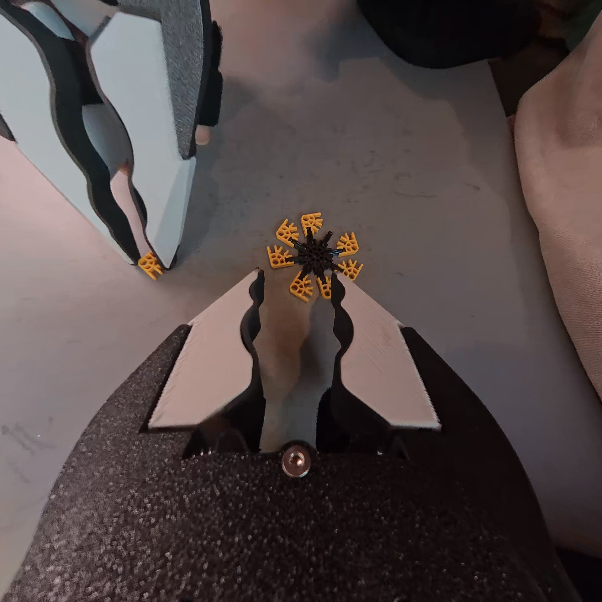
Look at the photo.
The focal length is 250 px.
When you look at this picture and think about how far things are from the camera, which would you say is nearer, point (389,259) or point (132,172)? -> point (132,172)
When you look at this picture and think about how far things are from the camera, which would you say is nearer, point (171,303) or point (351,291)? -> point (351,291)
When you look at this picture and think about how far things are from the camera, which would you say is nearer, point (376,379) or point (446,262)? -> point (376,379)
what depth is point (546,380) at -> approximately 0.165 metres
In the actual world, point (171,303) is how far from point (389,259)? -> approximately 0.143 metres
